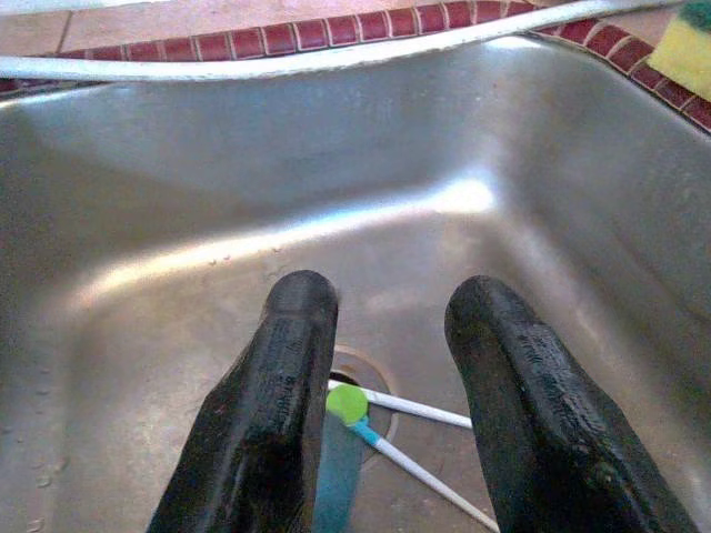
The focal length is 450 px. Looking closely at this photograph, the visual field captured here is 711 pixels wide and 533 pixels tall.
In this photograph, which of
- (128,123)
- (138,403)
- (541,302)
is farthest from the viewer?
(541,302)

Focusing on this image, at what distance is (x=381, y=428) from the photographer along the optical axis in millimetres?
270

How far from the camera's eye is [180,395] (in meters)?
0.286

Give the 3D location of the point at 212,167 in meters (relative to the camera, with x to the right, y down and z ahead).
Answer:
(-0.096, -0.064, 0.291)

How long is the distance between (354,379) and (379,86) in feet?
0.616

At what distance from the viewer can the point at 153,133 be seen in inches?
10.29

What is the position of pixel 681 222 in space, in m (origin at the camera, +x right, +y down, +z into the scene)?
(0.167, -0.022, 0.229)

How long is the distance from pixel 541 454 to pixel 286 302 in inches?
1.94

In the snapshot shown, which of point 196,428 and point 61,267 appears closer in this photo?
point 196,428

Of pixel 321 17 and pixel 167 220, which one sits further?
pixel 167 220

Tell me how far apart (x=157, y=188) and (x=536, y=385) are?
28.3 centimetres

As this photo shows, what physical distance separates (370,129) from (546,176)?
12.8 centimetres

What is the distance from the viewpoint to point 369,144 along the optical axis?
1.031ft

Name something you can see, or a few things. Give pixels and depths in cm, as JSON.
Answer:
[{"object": "green cap", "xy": [346, 404], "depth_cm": 27.8}]

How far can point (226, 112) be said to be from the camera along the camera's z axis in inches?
10.38

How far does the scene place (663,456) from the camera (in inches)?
9.86

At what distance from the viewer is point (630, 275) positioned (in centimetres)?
26.8

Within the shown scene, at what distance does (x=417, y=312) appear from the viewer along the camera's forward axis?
31.9 cm
